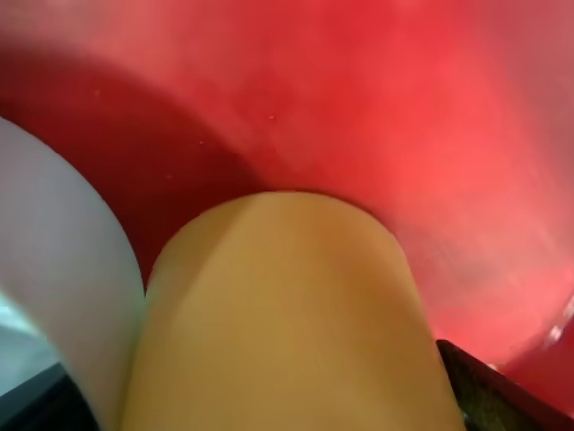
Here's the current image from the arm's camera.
Q1. How much distance separates the camera from the yellow cup at 288,313? Reply in plain English.
A1. 71 mm.

Q2. Okay, pixel 299,269 versus pixel 16,365: which one's closer to the camera? Reply in plain English.
A2. I'd say pixel 299,269.

Q3. What's the spatial distance between pixel 178,97 and pixel 260,108? Reply in plain English.
A3. Roughly 19 mm in a straight line.

Q4. Say whether pixel 493,146 is located less than 200 mm from the camera that shot this. Write 1 for yes and 0 for no.
A4. 1

Q5. What's the spatial distance between the yellow cup at 288,313 and pixel 217,228? Reply in plain English.
A5. It comes to 33 mm.

